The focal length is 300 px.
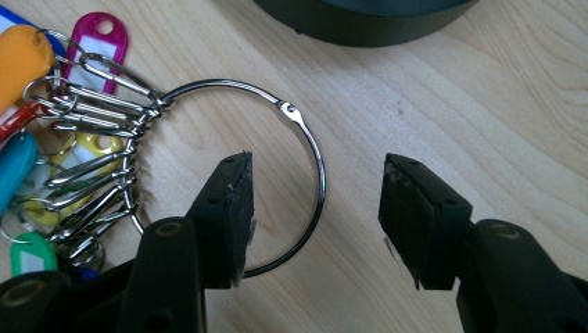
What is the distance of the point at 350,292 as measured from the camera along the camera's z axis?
0.140 metres

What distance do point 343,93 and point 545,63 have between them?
0.337 ft

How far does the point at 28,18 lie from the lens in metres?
0.129

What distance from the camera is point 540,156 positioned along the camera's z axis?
0.482ft

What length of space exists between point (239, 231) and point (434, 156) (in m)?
0.105

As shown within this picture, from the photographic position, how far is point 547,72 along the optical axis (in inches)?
5.79

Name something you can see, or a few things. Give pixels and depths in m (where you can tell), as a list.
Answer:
- key ring [305,132]
- key tags [28,57]: 0.114 m

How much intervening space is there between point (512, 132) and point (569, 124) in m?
0.030

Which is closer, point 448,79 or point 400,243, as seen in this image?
point 400,243

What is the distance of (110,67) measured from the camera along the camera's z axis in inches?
5.02

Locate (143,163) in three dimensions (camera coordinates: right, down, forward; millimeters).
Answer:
(-66, -1, 132)

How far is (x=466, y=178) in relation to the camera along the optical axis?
0.472 ft

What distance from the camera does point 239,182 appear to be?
8.5 centimetres

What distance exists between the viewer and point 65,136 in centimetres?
12.5

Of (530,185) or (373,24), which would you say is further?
(530,185)

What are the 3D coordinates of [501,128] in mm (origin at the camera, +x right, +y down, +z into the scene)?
(101, -18, 145)

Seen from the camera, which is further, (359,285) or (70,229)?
(359,285)

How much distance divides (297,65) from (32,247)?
126mm
